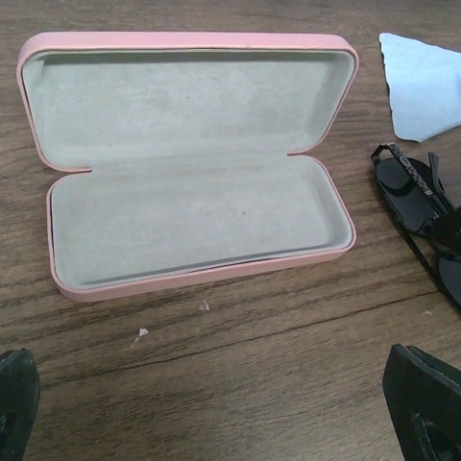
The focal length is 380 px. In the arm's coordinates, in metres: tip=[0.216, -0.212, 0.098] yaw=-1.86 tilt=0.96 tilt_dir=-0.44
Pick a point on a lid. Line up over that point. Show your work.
Lid: pixel (110, 96)
Going straight down, the gripper lands at: (172, 404)
Gap right in the image: about -0.041 m
Gap up in the image: about 0.132 m
Image right, in the arm's axes = (cos(yaw), sin(yaw)) = (cos(-1.86), sin(-1.86)) = (-0.285, -0.958)
Image up, in the arm's axes = (-sin(yaw), cos(yaw)) = (0.958, -0.285)
Move = gap right * image right + gap up * image up = -0.041 * (-0.285, -0.958) + 0.132 * (0.958, -0.285) = (0.138, 0.002) m
Goal = tip + move = (0.216, -0.212) + (0.138, 0.002) = (0.354, -0.210) m
Distance to move = sqrt(0.138^2 + 0.002^2) = 0.138 m
Lined up to begin with (within 0.02 m)? 0.138 >= 0.02, so no
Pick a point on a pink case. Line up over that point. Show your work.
Pink case: pixel (174, 129)
Going straight down, the gripper lands at: (172, 404)
Gap right in the image: about -0.008 m
Gap up in the image: about 0.139 m
Image right, in the arm's axes = (cos(yaw), sin(yaw)) = (cos(-1.86), sin(-1.86)) = (-0.285, -0.958)
Image up, in the arm's axes = (-sin(yaw), cos(yaw)) = (0.958, -0.285)
Move = gap right * image right + gap up * image up = -0.008 * (-0.285, -0.958) + 0.139 * (0.958, -0.285) = (0.135, -0.032) m
Goal = tip + move = (0.216, -0.212) + (0.135, -0.032) = (0.351, -0.244) m
Distance to move = sqrt(0.135^2 + (-0.032)^2) = 0.139 m
Lined up to begin with (within 0.02 m)? 0.139 >= 0.02, so no
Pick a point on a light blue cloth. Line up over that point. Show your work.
Light blue cloth: pixel (443, 88)
Going straight down, the gripper lands at: (172, 404)
Gap right in the image: about 0.226 m
Gap up in the image: about 0.253 m
Image right, in the arm's axes = (cos(yaw), sin(yaw)) = (cos(-1.86), sin(-1.86)) = (-0.285, -0.958)
Image up, in the arm's axes = (-sin(yaw), cos(yaw)) = (0.958, -0.285)
Move = gap right * image right + gap up * image up = 0.226 * (-0.285, -0.958) + 0.253 * (0.958, -0.285) = (0.178, -0.289) m
Goal = tip + move = (0.216, -0.212) + (0.178, -0.289) = (0.394, -0.501) m
Distance to move = sqrt(0.178^2 + (-0.289)^2) = 0.339 m
Lined up to begin with (within 0.02 m)? 0.339 >= 0.02, so no
